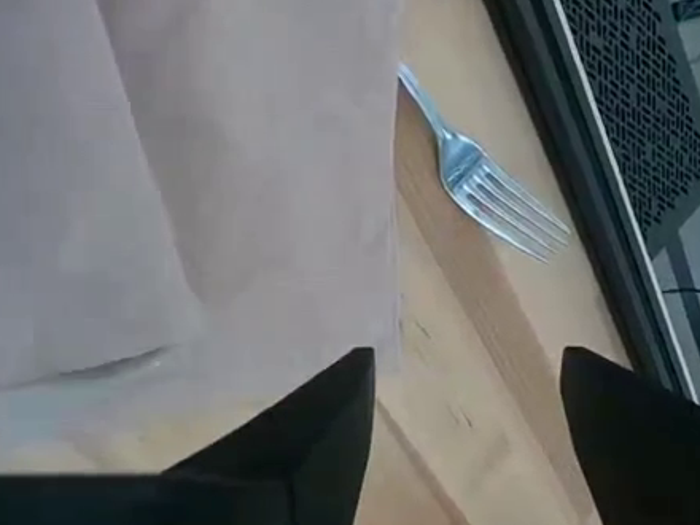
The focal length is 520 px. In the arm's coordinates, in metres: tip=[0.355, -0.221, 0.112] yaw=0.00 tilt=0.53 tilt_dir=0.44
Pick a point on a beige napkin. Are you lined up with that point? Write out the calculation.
Beige napkin: pixel (229, 115)
Where the gripper would land: (312, 286)
Offset right in the image ≈ -0.030 m
Offset up in the image ≈ 0.065 m
Image right, in the arm's axes = (cos(yaw), sin(yaw)) = (cos(0.00), sin(0.00)) = (1.000, 0.000)
Image up, in the arm's axes = (-sin(yaw), cos(yaw)) = (0.000, 1.000)
Move = offset right * image right + offset up * image up = -0.030 * (1.000, 0.000) + 0.065 * (0.000, 1.000) = (-0.030, 0.065) m
Target = tip + move = (0.355, -0.221) + (-0.030, 0.065) = (0.325, -0.156) m
Length of the move = sqrt((-0.030)^2 + 0.065^2) = 0.072 m
Lined up (within 0.02 m)? 0.072 >= 0.02, so no
